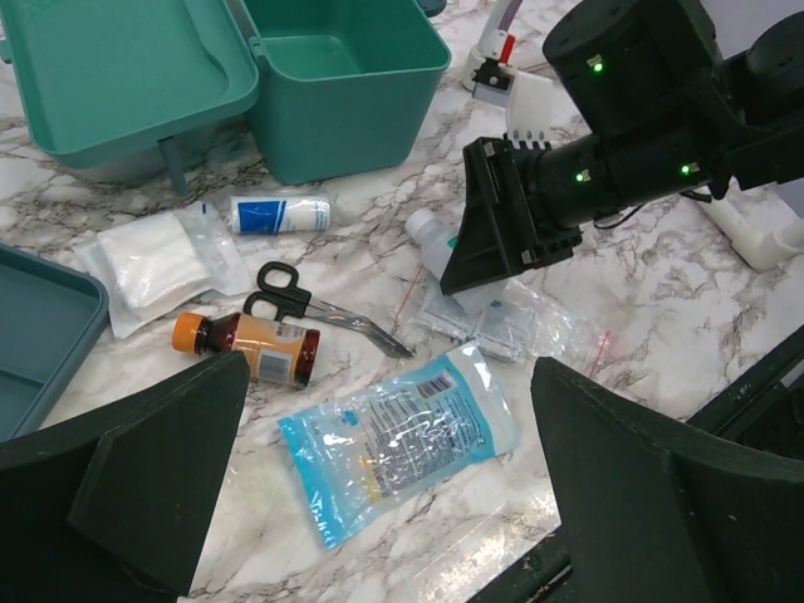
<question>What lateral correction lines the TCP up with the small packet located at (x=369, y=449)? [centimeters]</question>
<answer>Roughly 1.9 cm to the left.</answer>
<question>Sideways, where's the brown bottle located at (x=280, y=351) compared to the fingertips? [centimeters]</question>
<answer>For the brown bottle located at (x=280, y=351): 8.1 cm to the left.</answer>
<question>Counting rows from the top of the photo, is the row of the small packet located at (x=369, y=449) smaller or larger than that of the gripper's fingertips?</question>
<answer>The row number is larger for the small packet located at (x=369, y=449).</answer>
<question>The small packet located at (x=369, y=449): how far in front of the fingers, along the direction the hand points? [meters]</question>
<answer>Estimated 0.070 m.</answer>
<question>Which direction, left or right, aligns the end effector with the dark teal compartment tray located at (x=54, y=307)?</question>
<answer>Pretty sure it's left.</answer>
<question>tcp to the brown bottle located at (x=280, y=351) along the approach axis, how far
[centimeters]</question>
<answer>I'd say 11.7 cm.</answer>
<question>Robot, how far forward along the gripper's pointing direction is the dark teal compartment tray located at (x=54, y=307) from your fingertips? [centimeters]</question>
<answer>Still 14.8 cm.</answer>
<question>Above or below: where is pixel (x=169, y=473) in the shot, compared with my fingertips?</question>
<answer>Pixel (x=169, y=473) appears below the fingertips in the shot.</answer>
